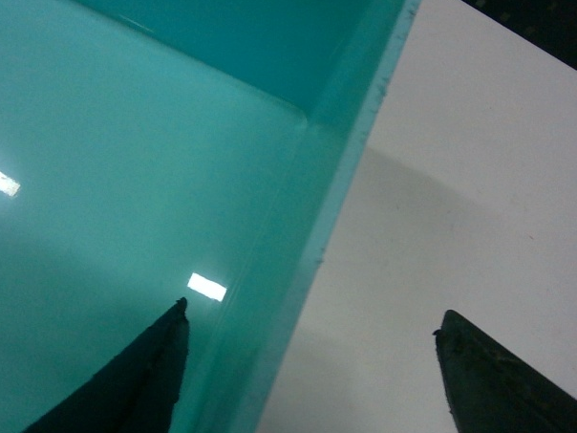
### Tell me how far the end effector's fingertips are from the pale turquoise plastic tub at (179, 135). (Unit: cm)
The Euclidean distance from the gripper fingertips to the pale turquoise plastic tub at (179, 135) is 11cm.

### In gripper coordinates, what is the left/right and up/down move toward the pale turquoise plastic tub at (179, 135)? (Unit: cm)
The sideways and vertical offset from the gripper's axis to the pale turquoise plastic tub at (179, 135) is 6cm left and 2cm up.

